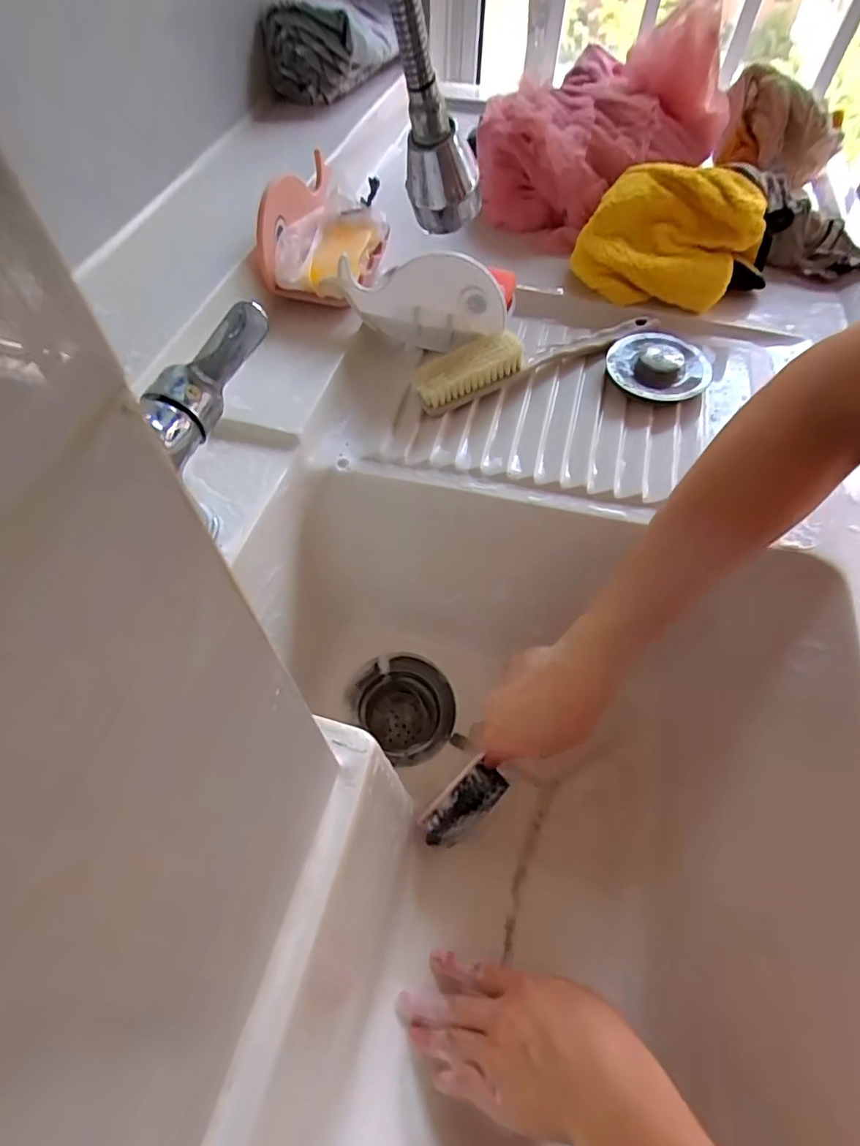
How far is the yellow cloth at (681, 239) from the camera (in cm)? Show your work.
Edges: (577, 239), (763, 239)
Physical size across the line of sight ~ 16.5 cm
Size in the image = 763 - 577 = 186 px
Focal length ~ 540 px
Depth = focal length * physical size / size in the image = 540 * 16.5 / 186 = 47.9 cm
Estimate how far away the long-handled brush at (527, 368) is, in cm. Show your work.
Edges: (418, 394), (651, 325)
Physical size across the line of sight ~ 20.6 cm
Size in the image = sqrt((651 - 418)**2 + (394 - 325)**2) = 243 px
Depth = focal length * physical size / size in the image = 540 * 20.6 / 243 = 45.8 cm
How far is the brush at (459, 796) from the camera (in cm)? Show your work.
Edges: (498, 768), (426, 845)
Physical size across the line of sight ~ 8.4 cm
Size in the image = sqrt((498 - 426)**2 + (845 - 768)**2) = 105 px
Depth = focal length * physical size / size in the image = 540 * 8.4 / 105 = 43.2 cm
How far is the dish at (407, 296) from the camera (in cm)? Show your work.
Edges: (329, 285), (495, 277)
Physical size across the line of sight ~ 13.9 cm
Size in the image = sqrt((495 - 329)**2 + (285 - 277)**2) = 166 px
Depth = focal length * physical size / size in the image = 540 * 13.9 / 166 = 45.2 cm
